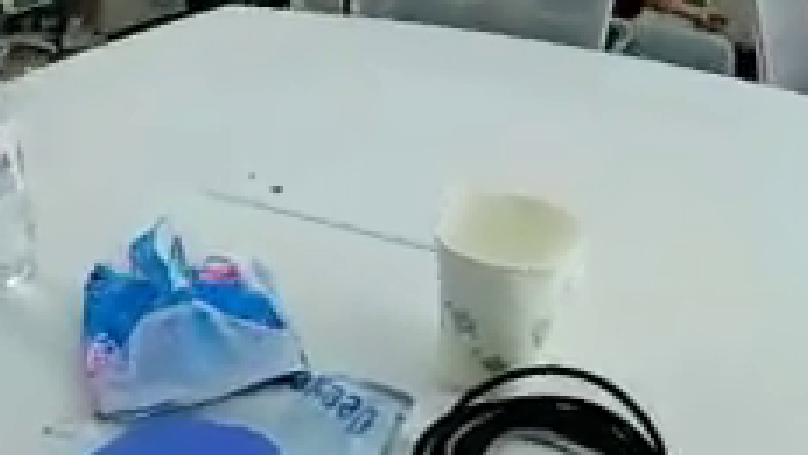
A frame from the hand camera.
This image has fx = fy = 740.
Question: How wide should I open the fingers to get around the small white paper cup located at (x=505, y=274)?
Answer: 5.9 centimetres

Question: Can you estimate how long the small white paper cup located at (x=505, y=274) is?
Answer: 9.0 centimetres

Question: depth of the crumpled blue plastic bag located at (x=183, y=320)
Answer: 33.7 centimetres

